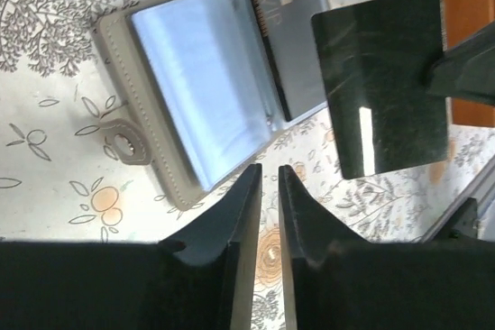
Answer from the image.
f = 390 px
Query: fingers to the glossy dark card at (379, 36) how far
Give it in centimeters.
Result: I'd put it at 7.2 cm.
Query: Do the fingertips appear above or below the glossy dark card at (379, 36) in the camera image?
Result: In the camera image, the fingertips are below the glossy dark card at (379, 36).
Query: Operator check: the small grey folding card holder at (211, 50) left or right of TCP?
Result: Easy: left.
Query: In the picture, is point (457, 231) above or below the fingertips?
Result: In the picture, point (457, 231) is below the fingertips.
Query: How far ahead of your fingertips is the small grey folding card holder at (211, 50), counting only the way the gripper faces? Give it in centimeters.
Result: Close to 7.7 cm.
